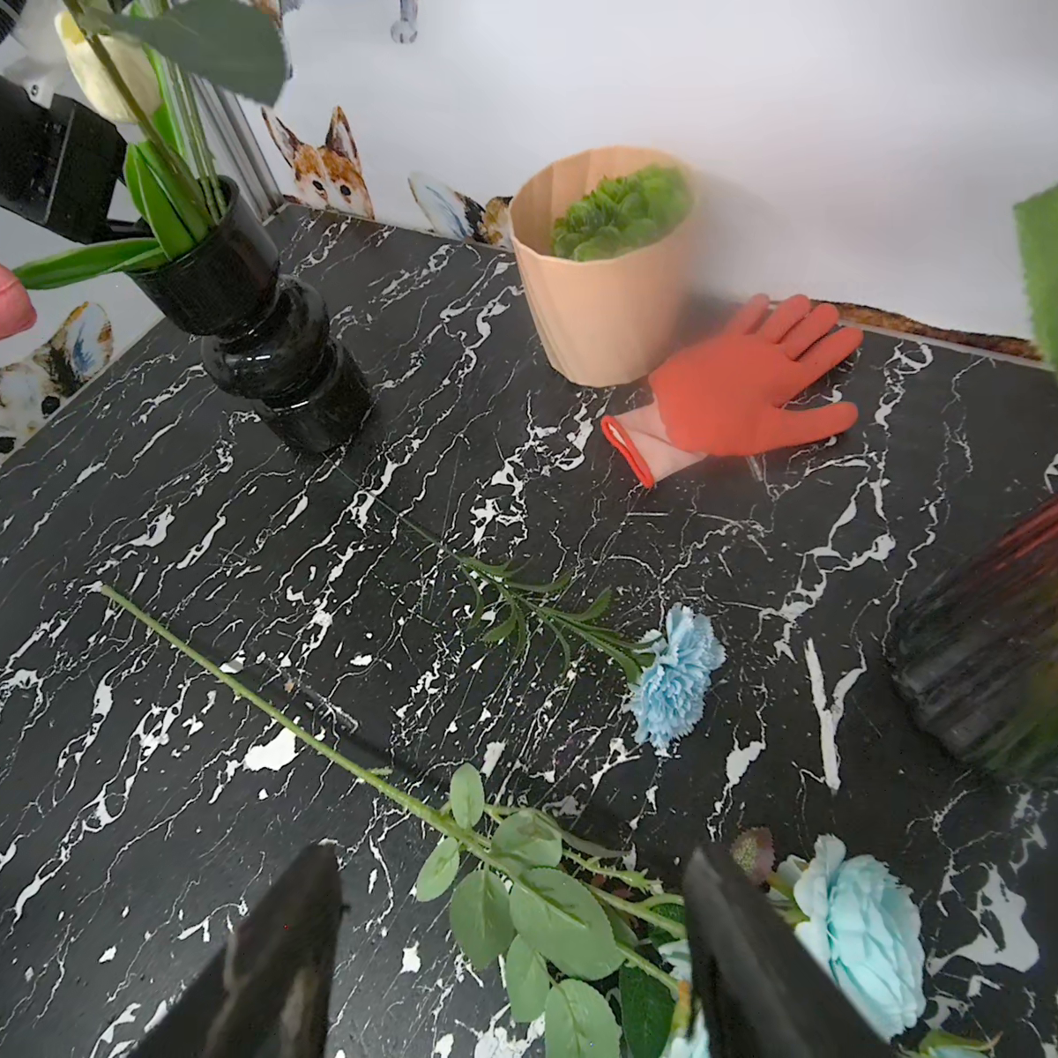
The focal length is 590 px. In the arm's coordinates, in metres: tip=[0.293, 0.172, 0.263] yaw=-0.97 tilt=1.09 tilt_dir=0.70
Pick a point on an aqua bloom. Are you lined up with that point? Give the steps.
Aqua bloom: pixel (669, 692)
Where the gripper would land if it went straight down: (602, 948)
Error right in the image ≈ 0.044 m
Error up in the image ≈ 0.107 m
Image right, in the arm's axes = (cos(yaw), sin(yaw)) = (cos(-0.97), sin(-0.97)) = (0.565, -0.825)
Image up, in the arm's axes = (-sin(yaw), cos(yaw)) = (0.825, 0.565)
Move = error right * image right + error up * image up = 0.044 * (0.565, -0.825) + 0.107 * (0.825, 0.565) = (0.113, 0.024) m
New position = tip + move = (0.293, 0.172) + (0.113, 0.024) = (0.406, 0.196) m
Length of the move = sqrt(0.113^2 + 0.024^2) = 0.116 m
Lined up (within 0.02 m)? 0.116 >= 0.02, so no
